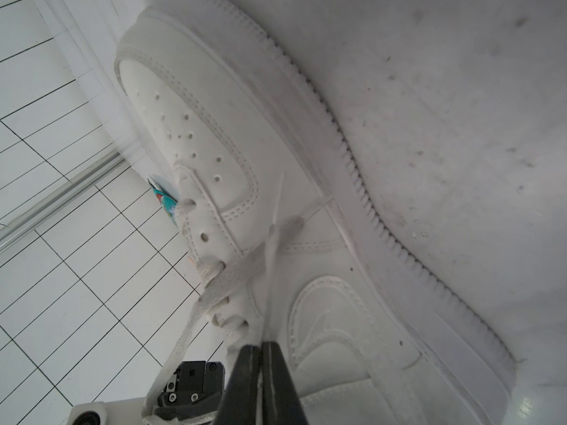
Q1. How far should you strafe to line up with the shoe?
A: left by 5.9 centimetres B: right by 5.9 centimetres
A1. B

